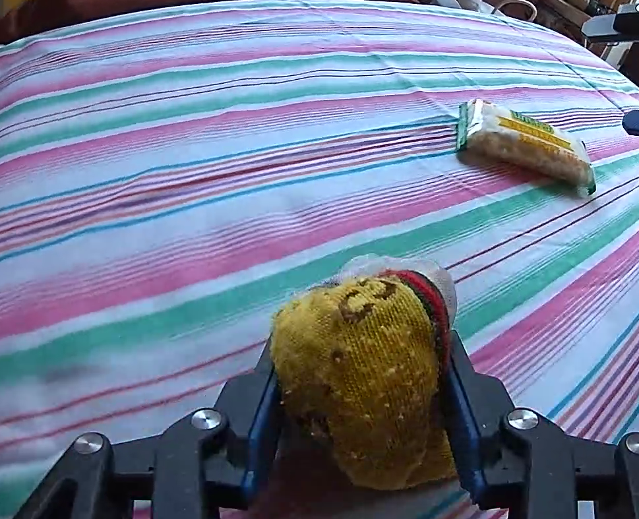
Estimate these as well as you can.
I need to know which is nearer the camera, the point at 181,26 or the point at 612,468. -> the point at 612,468
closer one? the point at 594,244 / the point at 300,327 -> the point at 300,327
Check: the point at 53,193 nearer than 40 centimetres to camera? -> yes
